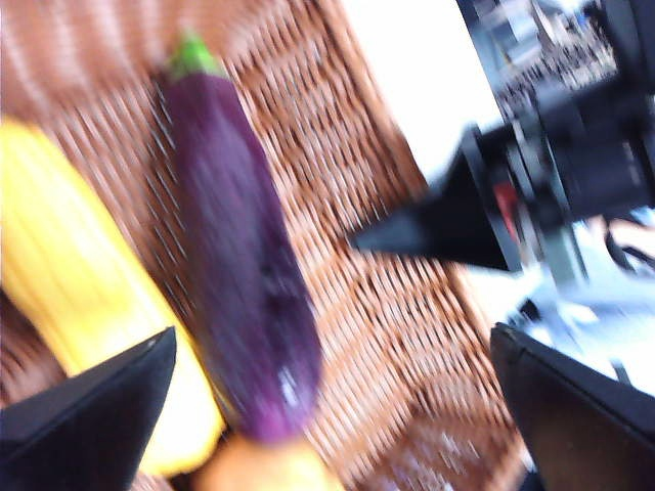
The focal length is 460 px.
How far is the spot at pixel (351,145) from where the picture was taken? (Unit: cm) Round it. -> 24
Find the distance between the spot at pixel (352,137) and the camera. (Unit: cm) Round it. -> 23
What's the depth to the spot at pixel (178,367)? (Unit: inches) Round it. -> 8
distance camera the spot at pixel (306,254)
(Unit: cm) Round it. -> 24
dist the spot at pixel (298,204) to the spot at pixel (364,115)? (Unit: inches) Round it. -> 2
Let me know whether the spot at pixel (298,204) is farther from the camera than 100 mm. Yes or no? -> Yes.
